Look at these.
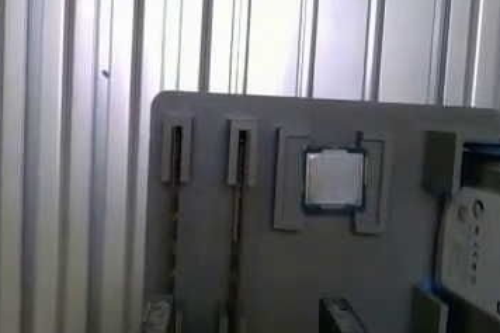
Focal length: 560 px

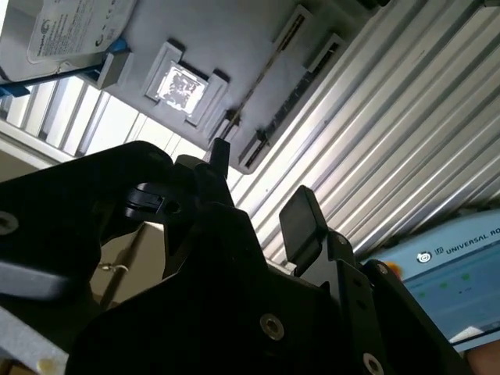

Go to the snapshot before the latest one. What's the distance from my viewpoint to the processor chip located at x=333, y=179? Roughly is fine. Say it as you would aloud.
three hundred eleven millimetres
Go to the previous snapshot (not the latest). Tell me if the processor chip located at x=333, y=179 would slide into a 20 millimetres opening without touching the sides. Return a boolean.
false
